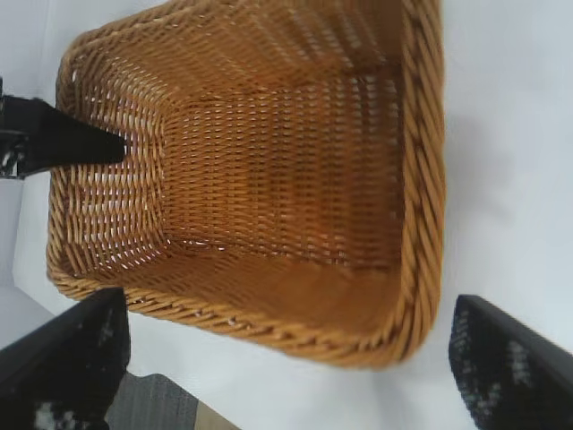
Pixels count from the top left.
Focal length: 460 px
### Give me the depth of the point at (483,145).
30.3 centimeters

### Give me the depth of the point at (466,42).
31.2 centimeters

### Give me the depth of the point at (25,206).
71.2 centimeters

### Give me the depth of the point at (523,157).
28.9 centimeters

